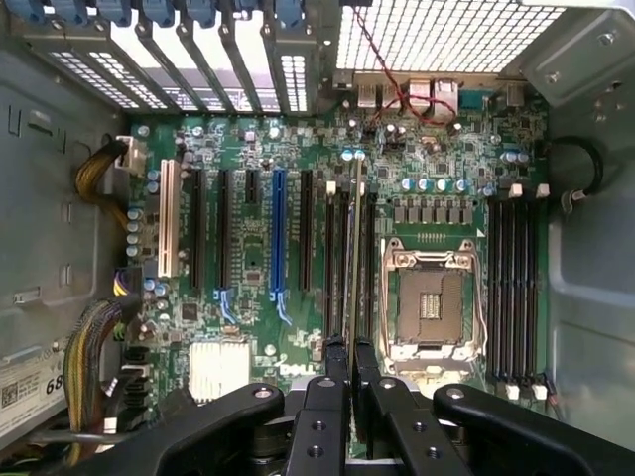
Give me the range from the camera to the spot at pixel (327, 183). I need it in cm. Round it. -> ~28cm.
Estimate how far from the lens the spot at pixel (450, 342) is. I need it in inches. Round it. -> ~12in.
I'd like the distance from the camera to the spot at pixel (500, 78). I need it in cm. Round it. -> ~27cm.
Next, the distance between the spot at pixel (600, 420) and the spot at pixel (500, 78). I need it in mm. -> ~233mm.
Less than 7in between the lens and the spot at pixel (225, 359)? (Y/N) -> N.
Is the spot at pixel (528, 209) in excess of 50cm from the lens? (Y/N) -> N.
